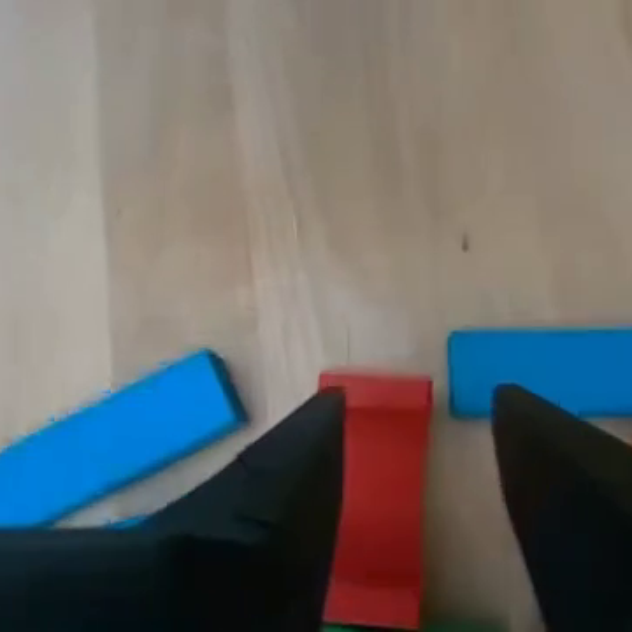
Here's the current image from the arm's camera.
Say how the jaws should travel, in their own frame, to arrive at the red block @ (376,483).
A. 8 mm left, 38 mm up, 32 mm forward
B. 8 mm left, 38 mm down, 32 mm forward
B. 8 mm left, 38 mm down, 32 mm forward
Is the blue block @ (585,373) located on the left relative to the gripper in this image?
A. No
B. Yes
A. No
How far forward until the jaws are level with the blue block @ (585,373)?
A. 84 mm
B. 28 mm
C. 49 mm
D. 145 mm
C. 49 mm
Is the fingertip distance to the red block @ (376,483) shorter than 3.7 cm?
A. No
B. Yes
A. No
